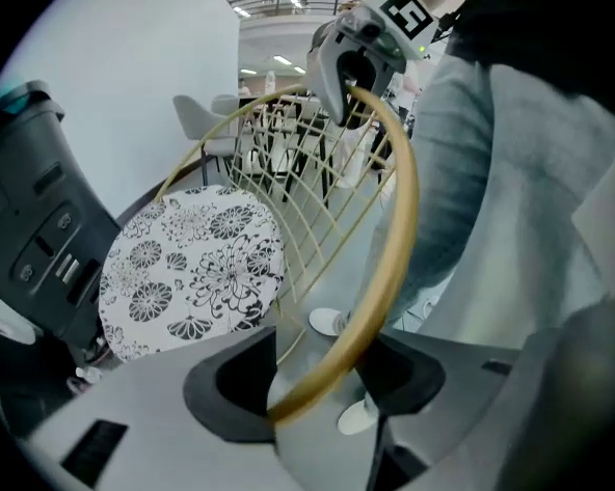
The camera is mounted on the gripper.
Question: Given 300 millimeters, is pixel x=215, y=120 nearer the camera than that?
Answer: no

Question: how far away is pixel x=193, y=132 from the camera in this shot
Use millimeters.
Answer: 673 millimeters from the camera.

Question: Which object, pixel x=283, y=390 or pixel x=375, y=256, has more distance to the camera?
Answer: Farther: pixel x=283, y=390

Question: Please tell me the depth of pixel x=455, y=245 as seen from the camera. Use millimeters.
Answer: Looks like 223 millimeters.

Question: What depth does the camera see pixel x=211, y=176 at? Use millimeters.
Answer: Roughly 1425 millimeters.

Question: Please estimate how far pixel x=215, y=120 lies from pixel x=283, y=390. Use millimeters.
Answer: approx 1277 millimeters

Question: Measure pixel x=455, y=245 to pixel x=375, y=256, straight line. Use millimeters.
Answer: About 185 millimeters.

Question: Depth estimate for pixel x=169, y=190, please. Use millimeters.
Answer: Close to 1240 millimeters.

